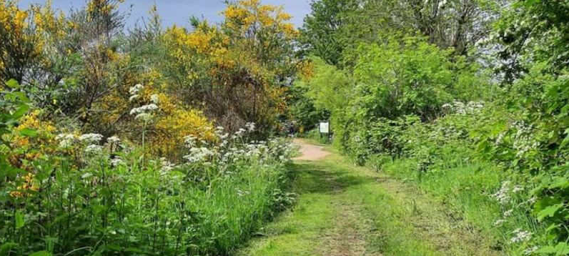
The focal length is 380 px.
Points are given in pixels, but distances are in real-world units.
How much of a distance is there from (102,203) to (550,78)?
23.5 feet

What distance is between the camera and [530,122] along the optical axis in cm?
316

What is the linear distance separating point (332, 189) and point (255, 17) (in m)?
5.29

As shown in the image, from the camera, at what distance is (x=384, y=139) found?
12.0 m

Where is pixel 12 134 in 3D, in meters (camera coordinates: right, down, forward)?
(-1.75, 0.04, 2.54)

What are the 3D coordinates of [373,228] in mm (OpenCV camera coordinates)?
(1289, 1450, 5437)

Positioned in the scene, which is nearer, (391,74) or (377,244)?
(377,244)

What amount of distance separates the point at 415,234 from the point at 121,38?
758 centimetres

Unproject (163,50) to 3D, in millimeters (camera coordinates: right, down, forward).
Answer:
(-3227, -2074, 10380)

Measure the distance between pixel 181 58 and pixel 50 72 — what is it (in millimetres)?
3488

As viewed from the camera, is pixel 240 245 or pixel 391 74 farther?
pixel 391 74

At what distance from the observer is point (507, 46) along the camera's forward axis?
13.0 ft

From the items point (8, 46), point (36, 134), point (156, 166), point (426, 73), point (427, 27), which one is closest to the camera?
point (36, 134)

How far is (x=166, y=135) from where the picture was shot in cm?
752

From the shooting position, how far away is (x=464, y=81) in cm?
1205

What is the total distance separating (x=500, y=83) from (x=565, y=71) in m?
0.78

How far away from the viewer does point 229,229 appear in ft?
15.8

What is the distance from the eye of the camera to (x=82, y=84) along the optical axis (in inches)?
290

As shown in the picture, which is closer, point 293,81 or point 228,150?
point 228,150

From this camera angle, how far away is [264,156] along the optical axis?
7740mm

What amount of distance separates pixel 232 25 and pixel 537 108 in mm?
8779

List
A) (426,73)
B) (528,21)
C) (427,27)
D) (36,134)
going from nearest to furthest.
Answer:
(36,134) → (528,21) → (426,73) → (427,27)

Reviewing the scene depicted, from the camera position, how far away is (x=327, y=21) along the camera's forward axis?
4147cm
